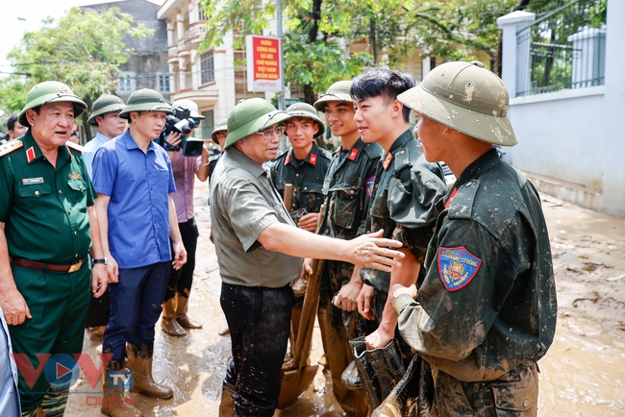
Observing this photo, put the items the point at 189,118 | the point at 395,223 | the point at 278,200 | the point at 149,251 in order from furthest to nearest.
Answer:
the point at 189,118 > the point at 149,251 > the point at 278,200 > the point at 395,223

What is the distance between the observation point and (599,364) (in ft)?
12.2

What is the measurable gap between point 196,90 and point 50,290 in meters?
26.7

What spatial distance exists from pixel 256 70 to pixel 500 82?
9077 millimetres

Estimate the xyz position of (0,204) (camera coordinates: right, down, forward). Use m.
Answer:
(-1.68, -0.02, 2.64)

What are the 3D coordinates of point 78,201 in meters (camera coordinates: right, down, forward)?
(-1.43, -0.04, 3.00)

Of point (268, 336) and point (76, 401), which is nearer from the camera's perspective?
point (268, 336)

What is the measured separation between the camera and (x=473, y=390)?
1.68 metres

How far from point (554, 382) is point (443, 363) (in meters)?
2.35

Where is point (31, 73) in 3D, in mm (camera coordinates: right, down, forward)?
(-13244, -6362, 23078)

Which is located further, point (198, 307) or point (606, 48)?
point (606, 48)

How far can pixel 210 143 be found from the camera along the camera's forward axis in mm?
25406

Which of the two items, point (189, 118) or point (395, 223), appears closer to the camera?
point (395, 223)

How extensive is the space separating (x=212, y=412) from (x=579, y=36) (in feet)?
31.8

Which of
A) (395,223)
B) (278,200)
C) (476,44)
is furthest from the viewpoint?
(476,44)

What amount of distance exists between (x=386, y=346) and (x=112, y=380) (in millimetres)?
2251

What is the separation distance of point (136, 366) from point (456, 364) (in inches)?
107

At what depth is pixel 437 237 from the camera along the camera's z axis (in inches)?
64.2

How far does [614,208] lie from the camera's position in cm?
760

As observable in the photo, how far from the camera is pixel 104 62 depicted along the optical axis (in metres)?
23.2

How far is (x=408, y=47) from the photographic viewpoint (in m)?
16.2

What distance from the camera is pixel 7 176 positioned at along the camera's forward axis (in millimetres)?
2670

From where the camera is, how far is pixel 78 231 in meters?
2.90
